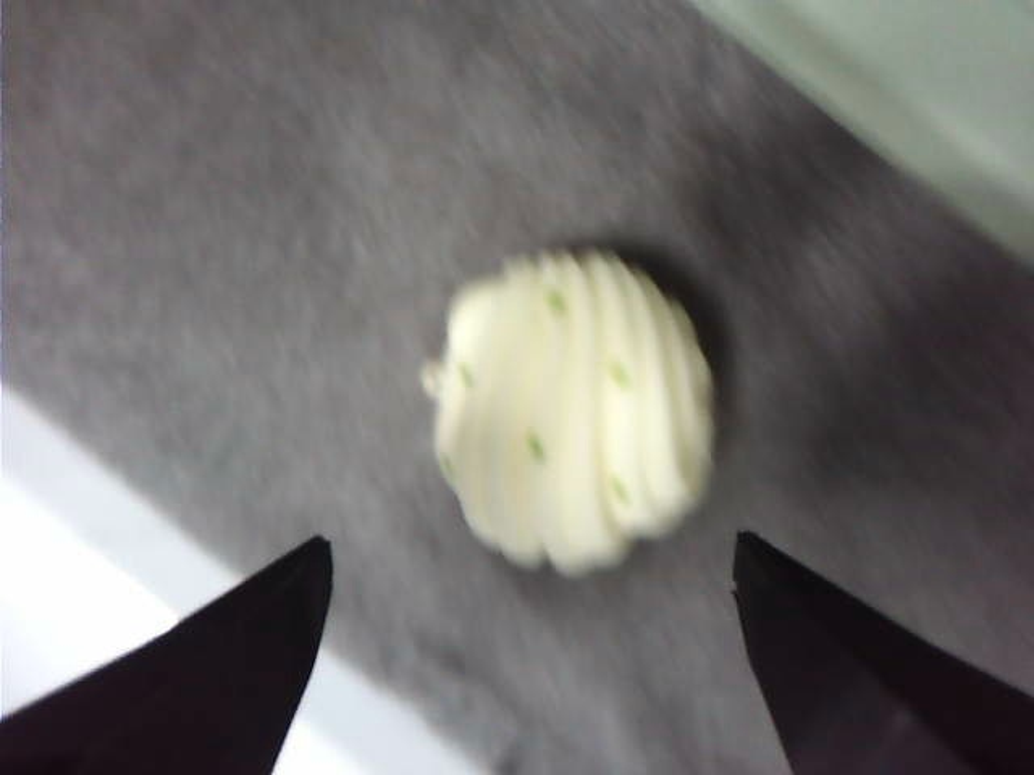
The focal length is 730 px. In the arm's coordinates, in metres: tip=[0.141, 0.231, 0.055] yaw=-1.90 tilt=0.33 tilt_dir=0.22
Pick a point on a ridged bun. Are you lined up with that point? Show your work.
Ridged bun: pixel (574, 412)
Spot straight below the gripper: (545, 541)
Offset right in the image ≈ 0.006 m
Offset up in the image ≈ 0.024 m
Image right, in the arm's axes = (cos(yaw), sin(yaw)) = (cos(-1.90), sin(-1.90)) = (-0.323, -0.946)
Image up, in the arm's axes = (-sin(yaw), cos(yaw)) = (0.946, -0.323)
Move = offset right × image right + offset up × image up = 0.006 × (-0.323, -0.946) + 0.024 × (0.946, -0.323) = (0.021, -0.013) m
New position = tip + move = (0.141, 0.231) + (0.021, -0.013) = (0.162, 0.218) m
Distance to move = √(0.021² + (-0.013)²) = 0.025 m
Lined up (within 0.02 m)? 0.025 ≥ 0.02, so no
